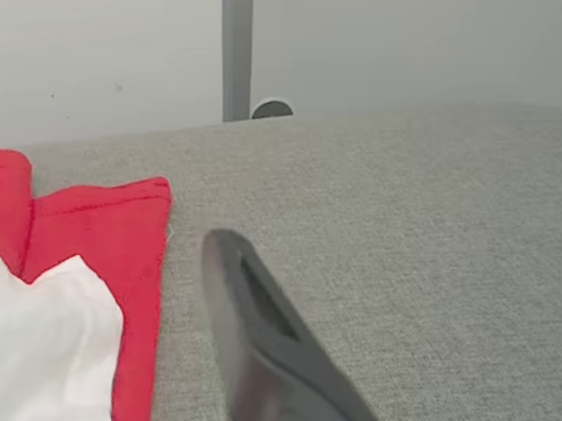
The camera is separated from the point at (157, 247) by 0.297 m.
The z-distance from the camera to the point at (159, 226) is 0.311 m.
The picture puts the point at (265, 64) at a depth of 0.667 m.
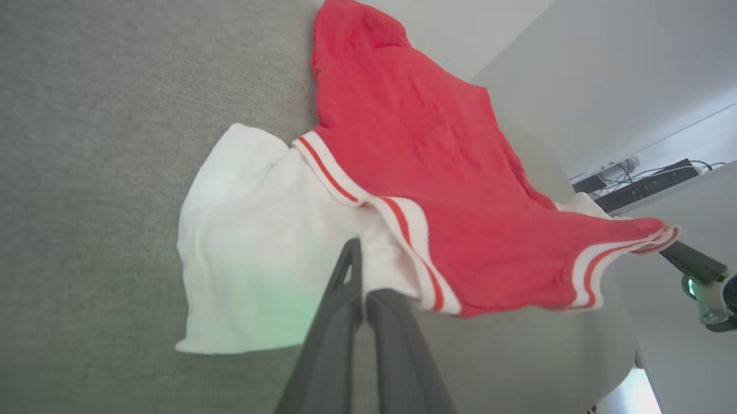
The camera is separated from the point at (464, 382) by 0.207 m.
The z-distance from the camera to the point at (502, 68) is 0.724 m.
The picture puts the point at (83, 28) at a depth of 0.156 m.
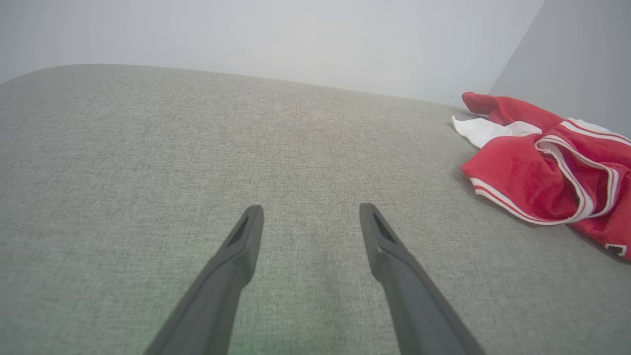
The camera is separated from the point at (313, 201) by 0.181 m.
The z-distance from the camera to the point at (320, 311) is 0.130 m.
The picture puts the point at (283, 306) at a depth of 0.129 m.
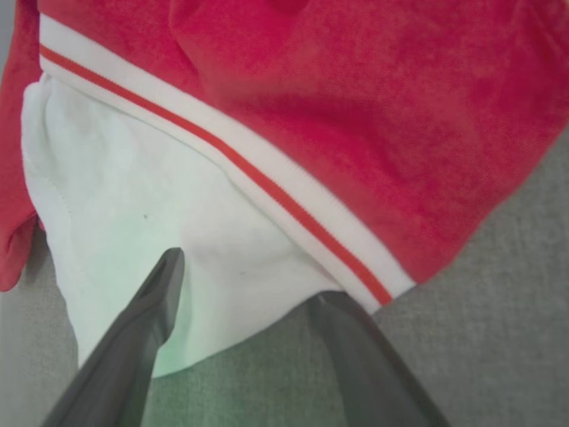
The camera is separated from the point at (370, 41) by 0.074 m.
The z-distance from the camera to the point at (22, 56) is 0.116 m.
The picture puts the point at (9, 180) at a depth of 0.139 m.
